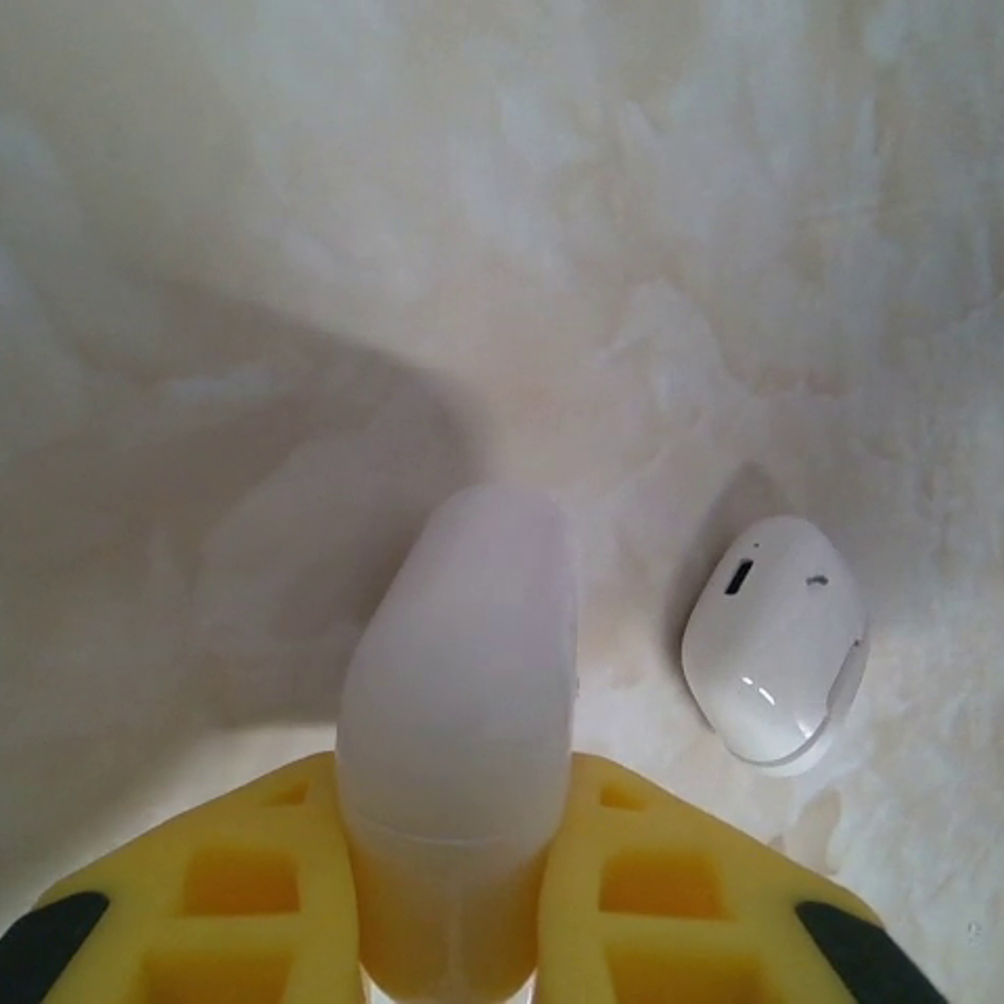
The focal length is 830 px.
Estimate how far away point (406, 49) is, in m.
0.111
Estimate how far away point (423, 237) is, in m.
0.116
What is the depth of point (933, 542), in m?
0.247
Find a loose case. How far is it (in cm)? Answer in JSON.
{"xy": [774, 639], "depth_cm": 15.1}
